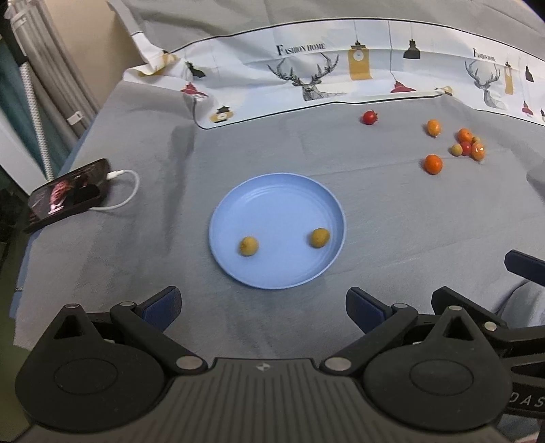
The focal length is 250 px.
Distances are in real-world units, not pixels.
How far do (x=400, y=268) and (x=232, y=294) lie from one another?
0.789ft

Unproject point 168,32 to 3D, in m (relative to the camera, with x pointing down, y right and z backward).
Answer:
(-0.487, -0.243, -0.459)

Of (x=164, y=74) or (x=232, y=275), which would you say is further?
(x=164, y=74)

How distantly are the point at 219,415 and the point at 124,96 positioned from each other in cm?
47.1

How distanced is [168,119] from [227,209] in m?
0.206

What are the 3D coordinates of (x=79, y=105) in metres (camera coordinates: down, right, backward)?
(-0.446, -0.678, -0.658)

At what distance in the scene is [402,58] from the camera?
508 millimetres

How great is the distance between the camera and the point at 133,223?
0.302 m

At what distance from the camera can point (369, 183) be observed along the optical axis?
0.409 metres

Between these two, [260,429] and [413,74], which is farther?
[413,74]

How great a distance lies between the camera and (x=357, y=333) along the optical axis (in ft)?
0.946

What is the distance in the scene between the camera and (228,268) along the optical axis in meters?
0.338

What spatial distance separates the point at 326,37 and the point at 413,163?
386 millimetres

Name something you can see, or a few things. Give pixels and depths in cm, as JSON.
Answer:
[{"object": "tabletop", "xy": [306, 143], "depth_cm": 48.1}, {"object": "phone", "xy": [68, 194], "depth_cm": 25.8}, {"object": "blue plate", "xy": [272, 190], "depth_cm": 41.5}]

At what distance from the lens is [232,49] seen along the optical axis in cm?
51.1

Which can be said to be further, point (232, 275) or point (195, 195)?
point (195, 195)

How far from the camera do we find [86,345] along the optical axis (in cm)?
5.6

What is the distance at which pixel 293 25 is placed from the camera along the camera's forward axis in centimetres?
47.0
